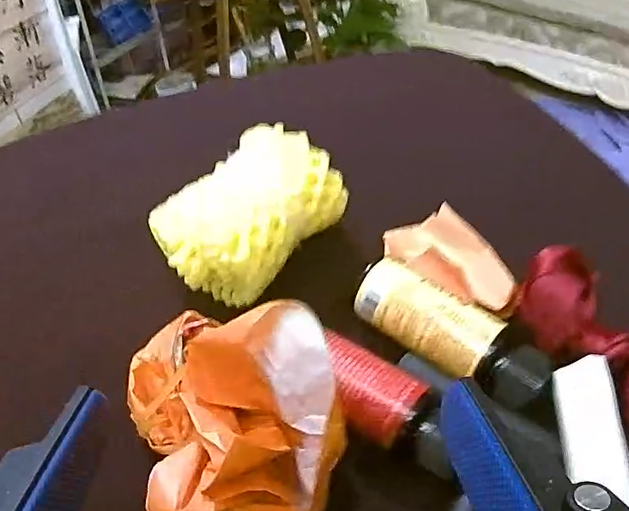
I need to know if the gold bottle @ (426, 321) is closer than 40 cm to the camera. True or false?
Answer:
true
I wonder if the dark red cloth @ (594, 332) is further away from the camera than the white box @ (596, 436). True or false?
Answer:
true
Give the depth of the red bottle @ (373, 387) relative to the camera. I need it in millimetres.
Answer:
145 mm
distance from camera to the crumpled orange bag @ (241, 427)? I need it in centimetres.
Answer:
10.7 cm
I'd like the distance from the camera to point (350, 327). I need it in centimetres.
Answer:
18.7 cm
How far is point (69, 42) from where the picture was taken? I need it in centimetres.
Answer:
106.9 cm
